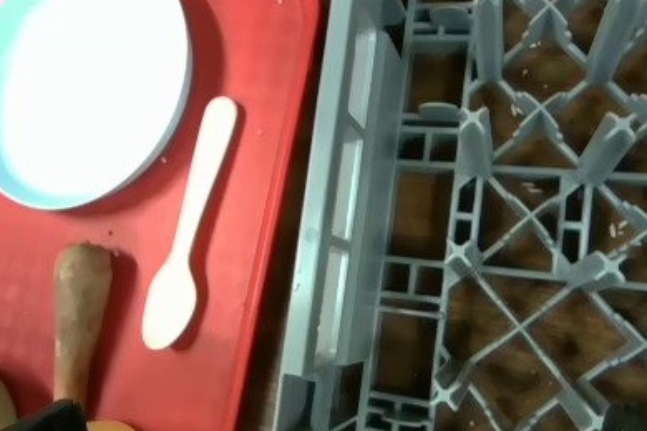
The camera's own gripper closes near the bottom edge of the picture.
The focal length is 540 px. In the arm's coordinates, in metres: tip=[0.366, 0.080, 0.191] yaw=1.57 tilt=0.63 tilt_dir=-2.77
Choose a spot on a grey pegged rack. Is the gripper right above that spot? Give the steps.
Grey pegged rack: at (566, 183)
Where the gripper would land: (439, 354)
Error right in the image ≈ 0.064 m
Error up in the image ≈ 0.085 m
Image right, in the arm's axes = (cos(yaw), sin(yaw)) = (cos(1.57), sin(1.57)) = (0.001, 1.000)
Image up, in the arm's axes = (-sin(yaw), cos(yaw)) = (-1.000, 0.001)
Move = error right · image right + error up · image up = 0.064 · (0.001, 1.000) + 0.085 · (-1.000, 0.001) = (-0.085, 0.064) m
Goal = tip + move = (0.366, 0.080) + (-0.085, 0.064) = (0.281, 0.144) m
Distance to move = √((-0.085)² + 0.064²) = 0.106 m
Lined up (within 0.02 m)? 0.106 ≥ 0.02, so no
